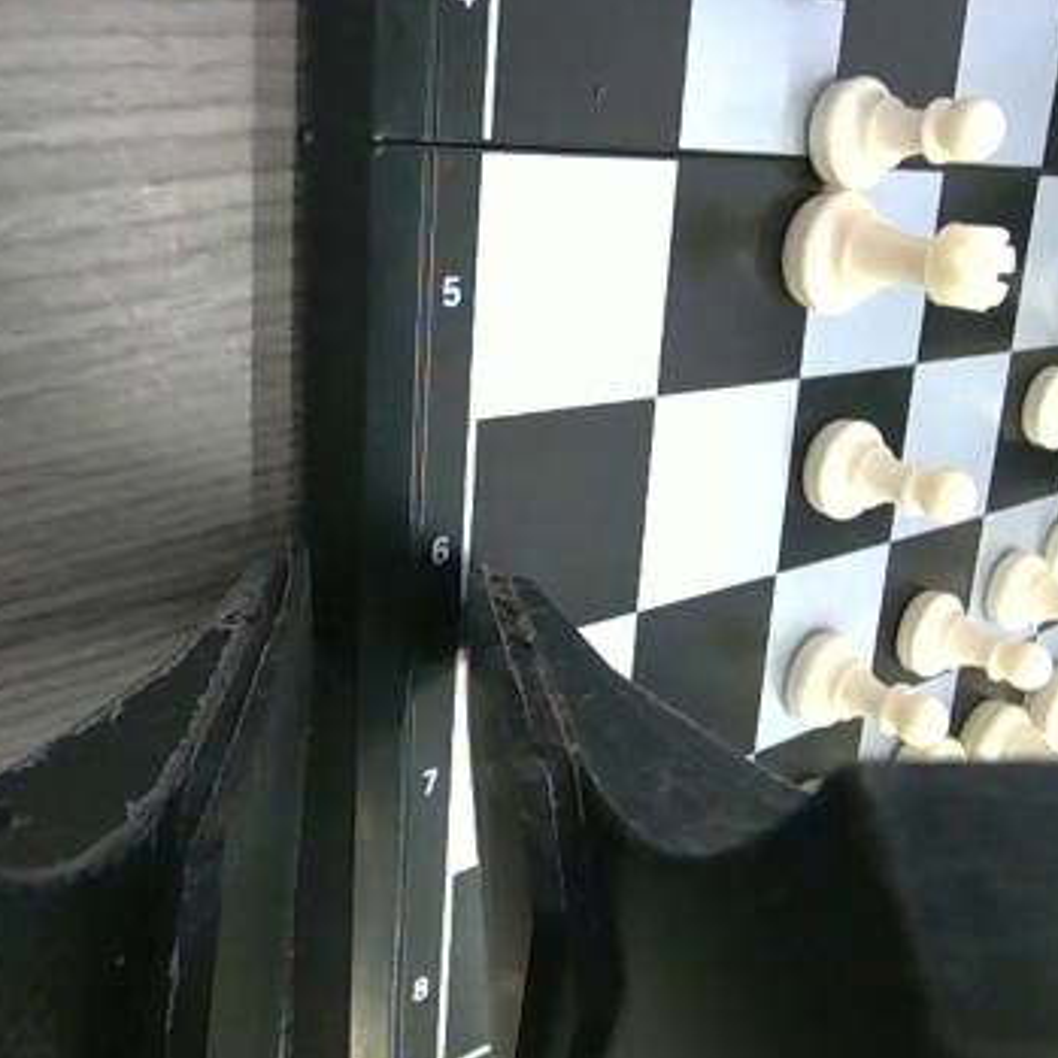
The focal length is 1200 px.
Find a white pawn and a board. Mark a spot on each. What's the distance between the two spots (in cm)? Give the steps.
White pawn: at (862, 131), depth ~ 16.4 cm
Board: at (613, 377), depth ~ 15.5 cm
Offset across the image ~ 5.0 cm
Depth offset = 16.4 - 15.5 = 0.9 cm
Distance = sqrt(offset across the image**2 + depth offset**2) = sqrt(5.0**2 + 0.9**2) = 5.1 cm
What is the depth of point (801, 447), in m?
0.18
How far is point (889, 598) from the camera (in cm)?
20.9
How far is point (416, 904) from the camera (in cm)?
15.7
